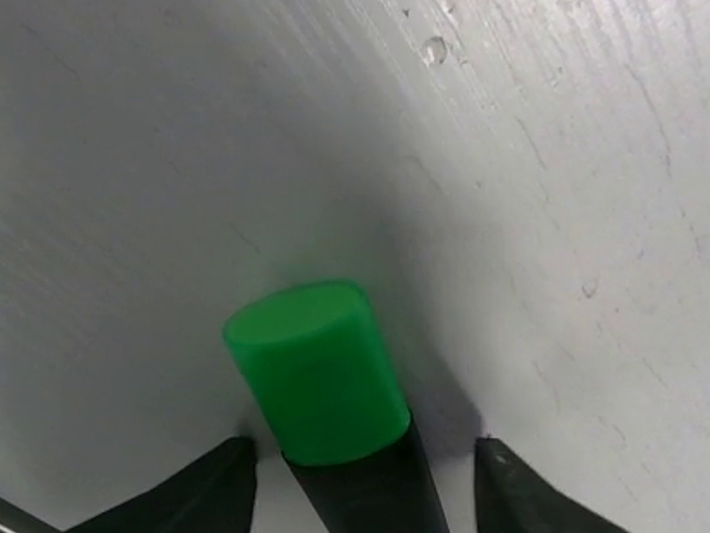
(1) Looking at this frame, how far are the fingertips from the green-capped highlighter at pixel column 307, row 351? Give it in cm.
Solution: 4.0
